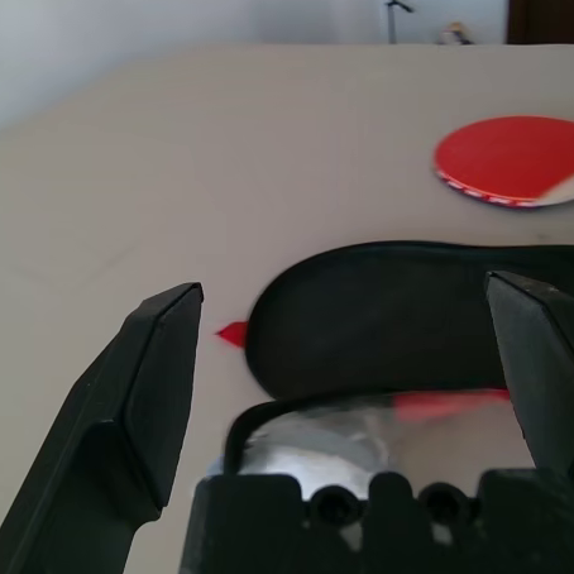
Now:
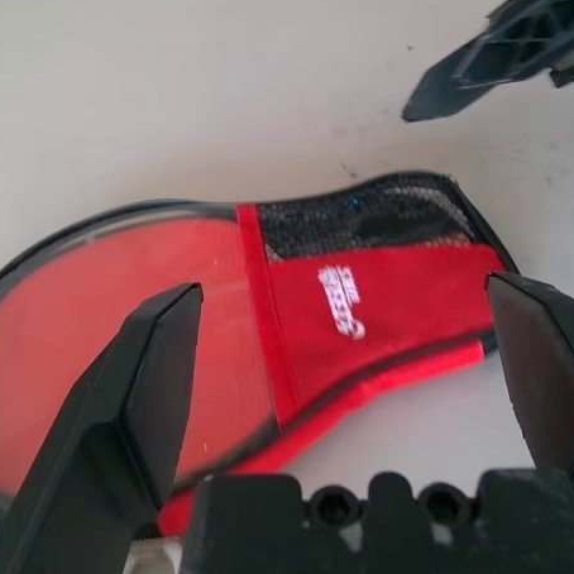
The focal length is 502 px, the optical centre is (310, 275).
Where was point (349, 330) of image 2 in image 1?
hidden
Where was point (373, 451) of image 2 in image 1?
hidden
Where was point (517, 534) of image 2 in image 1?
on the gripper
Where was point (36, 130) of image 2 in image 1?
[282, 176]
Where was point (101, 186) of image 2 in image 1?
[326, 225]
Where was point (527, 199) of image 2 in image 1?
out of view
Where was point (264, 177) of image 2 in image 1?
[460, 236]
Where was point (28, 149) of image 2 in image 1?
[275, 190]
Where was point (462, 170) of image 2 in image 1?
out of view
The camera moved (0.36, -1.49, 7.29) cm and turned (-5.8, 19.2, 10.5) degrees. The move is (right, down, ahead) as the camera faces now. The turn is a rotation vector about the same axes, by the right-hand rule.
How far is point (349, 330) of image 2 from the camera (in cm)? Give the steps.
In image 1: hidden, so can't triangulate
Estimated depth: about 25.1 cm
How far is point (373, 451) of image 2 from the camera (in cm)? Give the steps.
In image 1: hidden, so can't triangulate
Estimated depth: about 22.9 cm
